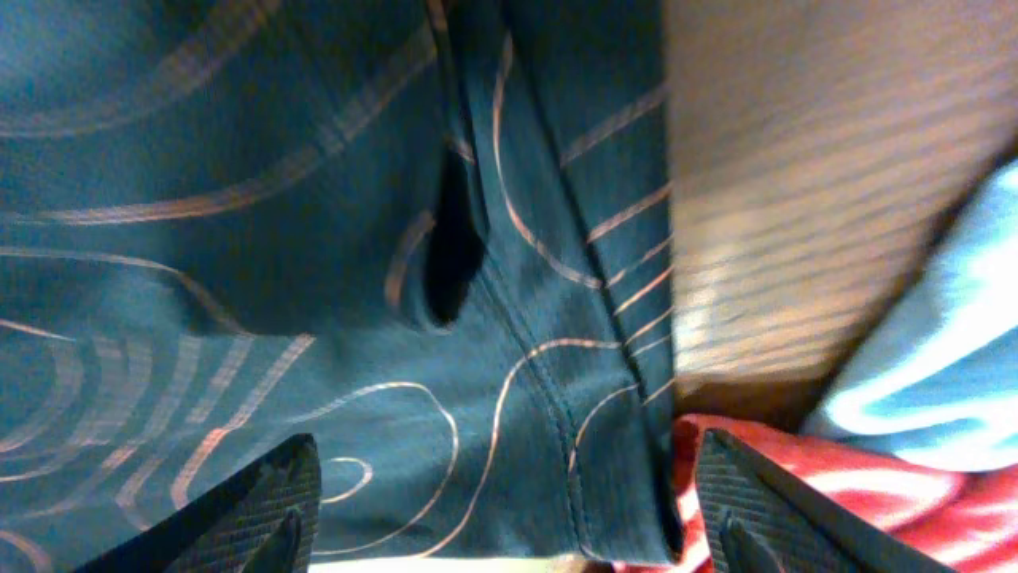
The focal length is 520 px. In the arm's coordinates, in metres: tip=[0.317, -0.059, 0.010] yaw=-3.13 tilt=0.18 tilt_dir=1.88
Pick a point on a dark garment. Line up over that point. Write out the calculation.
Dark garment: pixel (334, 190)
Where the gripper would land: (498, 386)
Offset right in the image: about -0.026 m
Offset up in the image: about 0.047 m
Image right, in the arm's axes = (cos(yaw), sin(yaw)) = (cos(-3.13), sin(-3.13)) = (-1.000, -0.012)
Image up, in the arm's axes = (-sin(yaw), cos(yaw)) = (0.012, -1.000)
Move = offset right * image right + offset up * image up = -0.026 * (-1.000, -0.012) + 0.047 * (0.012, -1.000) = (0.027, -0.047) m
New position = tip + move = (0.317, -0.059) + (0.027, -0.047) = (0.344, -0.106) m
Distance to move = sqrt(0.027^2 + (-0.047)^2) = 0.054 m
Lined up already (within 0.02 m)? 0.054 >= 0.02, so no
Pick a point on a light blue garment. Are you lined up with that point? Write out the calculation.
Light blue garment: pixel (920, 400)
Where the gripper would land: (498, 386)
Offset right in the image: about 0.082 m
Offset up in the image: about 0.007 m (as if seen from straight overhead; perspective puts the point's pixel below the landing spot)
Image right, in the arm's axes = (cos(yaw), sin(yaw)) = (cos(-3.13), sin(-3.13)) = (-1.000, -0.012)
Image up, in the arm's axes = (-sin(yaw), cos(yaw)) = (0.012, -1.000)
Move = offset right * image right + offset up * image up = 0.082 * (-1.000, -0.012) + 0.007 * (0.012, -1.000) = (-0.082, -0.008) m
New position = tip + move = (0.317, -0.059) + (-0.082, -0.008) = (0.235, -0.067) m
Distance to move = sqrt((-0.082)^2 + (-0.008)^2) = 0.082 m
Lined up (within 0.02 m)? 0.082 >= 0.02, so no
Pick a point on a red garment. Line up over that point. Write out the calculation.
Red garment: pixel (945, 510)
Where the gripper would land: (498, 386)
Offset right in the image: about 0.096 m
Offset up in the image: about -0.020 m
Image right, in the arm's axes = (cos(yaw), sin(yaw)) = (cos(-3.13), sin(-3.13)) = (-1.000, -0.012)
Image up, in the arm's axes = (-sin(yaw), cos(yaw)) = (0.012, -1.000)
Move = offset right * image right + offset up * image up = 0.096 * (-1.000, -0.012) + (-0.020) * (0.012, -1.000) = (-0.096, 0.019) m
New position = tip + move = (0.317, -0.059) + (-0.096, 0.019) = (0.221, -0.040) m
Distance to move = sqrt((-0.096)^2 + 0.019^2) = 0.098 m
Lined up already (within 0.02 m)? 0.098 >= 0.02, so no
